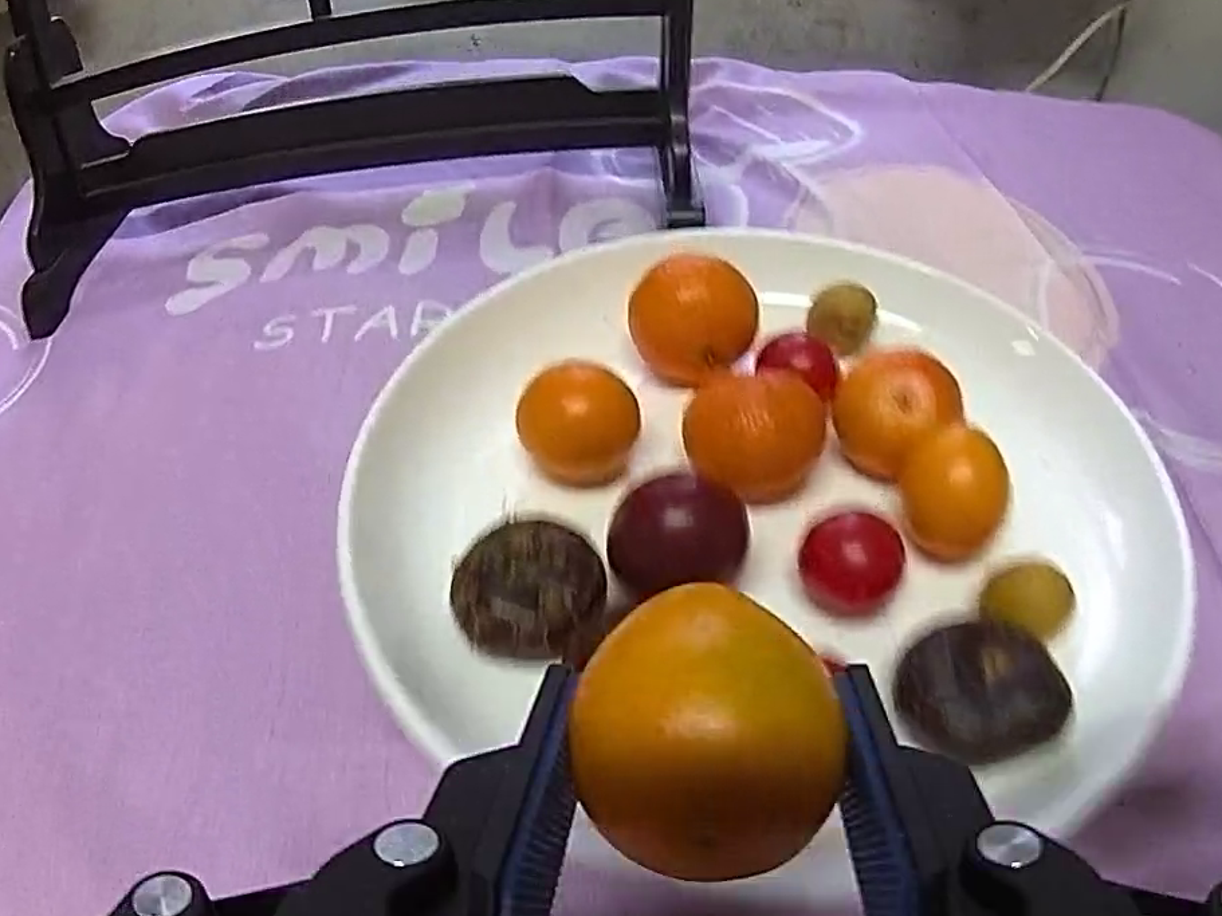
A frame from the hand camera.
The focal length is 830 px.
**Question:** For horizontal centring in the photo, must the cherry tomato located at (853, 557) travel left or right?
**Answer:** left

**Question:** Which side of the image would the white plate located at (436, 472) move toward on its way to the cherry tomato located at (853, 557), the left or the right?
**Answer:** right

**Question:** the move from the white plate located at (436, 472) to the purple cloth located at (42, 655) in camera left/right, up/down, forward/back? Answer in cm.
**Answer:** left by 14 cm, down by 6 cm, back by 5 cm

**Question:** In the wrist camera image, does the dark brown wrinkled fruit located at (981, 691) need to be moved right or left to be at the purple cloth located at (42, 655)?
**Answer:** left

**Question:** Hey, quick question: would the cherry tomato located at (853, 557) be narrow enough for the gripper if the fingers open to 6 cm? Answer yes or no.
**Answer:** yes

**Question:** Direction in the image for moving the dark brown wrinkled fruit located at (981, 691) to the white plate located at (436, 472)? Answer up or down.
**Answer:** up

